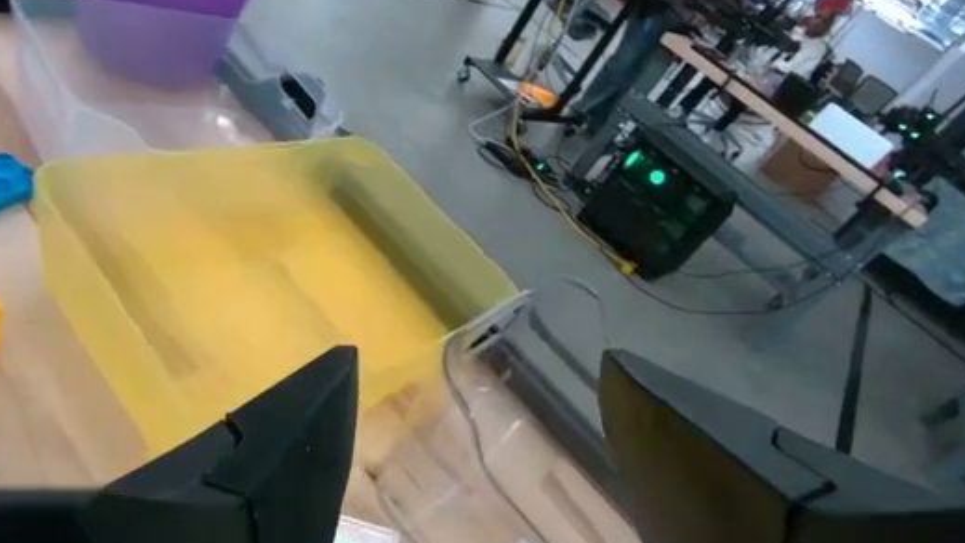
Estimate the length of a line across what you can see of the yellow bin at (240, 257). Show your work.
Real span ≈ 26.1 cm
Edges: (67, 316), (459, 229)
Apparent span = √((459 - 67)² + (316 - 229)²) = 402 px
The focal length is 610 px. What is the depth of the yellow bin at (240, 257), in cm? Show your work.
Depth = focal length × real span / apparent span = 610 × 26.1 / 402 = 39.6 cm
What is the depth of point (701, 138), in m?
2.827
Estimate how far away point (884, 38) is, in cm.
416.6
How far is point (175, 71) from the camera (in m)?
0.503
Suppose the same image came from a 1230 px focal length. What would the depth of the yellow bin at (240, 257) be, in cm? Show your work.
Depth = focal length × real span / apparent span = 1230 × 26.1 / 402 = 79.9 cm
